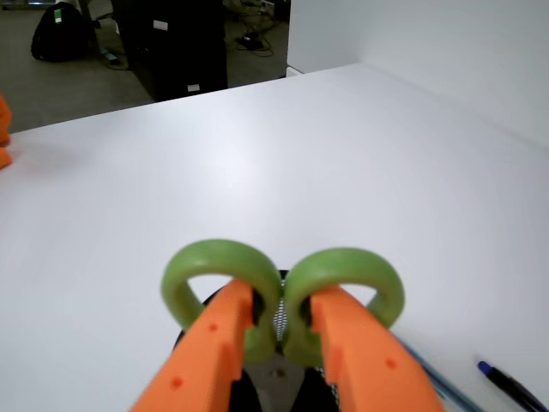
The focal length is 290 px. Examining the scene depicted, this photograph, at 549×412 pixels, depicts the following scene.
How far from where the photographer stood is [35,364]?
0.20m

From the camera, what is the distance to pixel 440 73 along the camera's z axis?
0.54 m

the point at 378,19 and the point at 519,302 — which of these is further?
the point at 378,19

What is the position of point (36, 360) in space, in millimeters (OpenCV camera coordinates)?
(-170, 102, 197)

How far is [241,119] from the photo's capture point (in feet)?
1.46

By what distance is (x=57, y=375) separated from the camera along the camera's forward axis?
0.19 m

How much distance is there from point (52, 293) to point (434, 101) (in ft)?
2.05

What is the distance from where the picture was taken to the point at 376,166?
0.39 metres

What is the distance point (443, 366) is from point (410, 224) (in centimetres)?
14.4

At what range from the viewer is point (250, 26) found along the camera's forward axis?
107.67 inches

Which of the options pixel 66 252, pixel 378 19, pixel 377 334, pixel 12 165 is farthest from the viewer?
pixel 378 19

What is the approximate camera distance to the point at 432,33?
1.715ft

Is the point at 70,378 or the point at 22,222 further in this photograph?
the point at 22,222

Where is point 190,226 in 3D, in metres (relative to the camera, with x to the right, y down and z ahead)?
(-0.094, 0.015, 0.292)

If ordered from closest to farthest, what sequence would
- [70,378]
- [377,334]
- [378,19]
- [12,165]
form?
[377,334] < [70,378] < [12,165] < [378,19]

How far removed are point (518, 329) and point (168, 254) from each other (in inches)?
12.05

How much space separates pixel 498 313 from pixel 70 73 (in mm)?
2411

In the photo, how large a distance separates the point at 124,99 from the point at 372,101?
161.3 centimetres

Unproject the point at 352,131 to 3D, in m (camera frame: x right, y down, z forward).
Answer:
(0.104, -0.121, 0.447)

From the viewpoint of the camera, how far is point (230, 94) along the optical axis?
50.0cm

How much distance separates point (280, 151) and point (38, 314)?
0.30m

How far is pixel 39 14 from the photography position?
273.3cm

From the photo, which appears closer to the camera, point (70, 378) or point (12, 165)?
point (70, 378)
